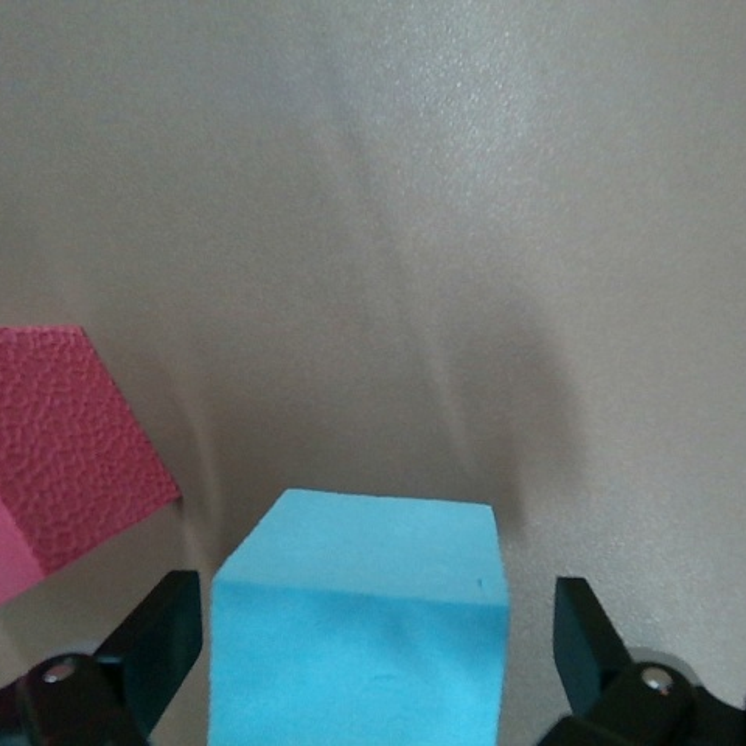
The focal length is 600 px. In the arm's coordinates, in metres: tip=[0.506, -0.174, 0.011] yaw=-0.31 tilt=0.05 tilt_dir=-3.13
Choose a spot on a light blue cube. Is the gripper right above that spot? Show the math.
Light blue cube: pixel (366, 606)
Going straight down, the gripper lands at: (379, 607)
Error right in the picture ≈ 0.002 m
Error up in the picture ≈ 0.022 m
Picture right, in the arm's axes = (cos(yaw), sin(yaw)) = (cos(-0.31), sin(-0.31)) = (0.952, -0.305)
Picture up, in the arm's axes = (-sin(yaw), cos(yaw)) = (0.305, 0.952)
Move = error right * picture right + error up * picture up = 0.002 * (0.952, -0.305) + 0.022 * (0.305, 0.952) = (0.009, 0.020) m
Goal = tip + move = (0.506, -0.174) + (0.009, 0.020) = (0.515, -0.154) m
Length of the move = sqrt(0.009^2 + 0.020^2) = 0.022 m
Lined up (within 0.02 m)? 0.022 >= 0.02, so no
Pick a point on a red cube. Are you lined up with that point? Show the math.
Red cube: pixel (56, 434)
Going straight down, the gripper lands at: (379, 607)
Error right in the picture ≈ -0.076 m
Error up in the picture ≈ 0.052 m
Picture right, in the arm's axes = (cos(yaw), sin(yaw)) = (cos(-0.31), sin(-0.31)) = (0.952, -0.305)
Picture up, in the arm's axes = (-sin(yaw), cos(yaw)) = (0.305, 0.952)
Move = error right * picture right + error up * picture up = -0.076 * (0.952, -0.305) + 0.052 * (0.305, 0.952) = (-0.056, 0.073) m
Goal = tip + move = (0.506, -0.174) + (-0.056, 0.073) = (0.450, -0.101) m
Length of the move = sqrt((-0.056)^2 + 0.073^2) = 0.092 m
Lined up (within 0.02 m)? 0.092 >= 0.02, so no
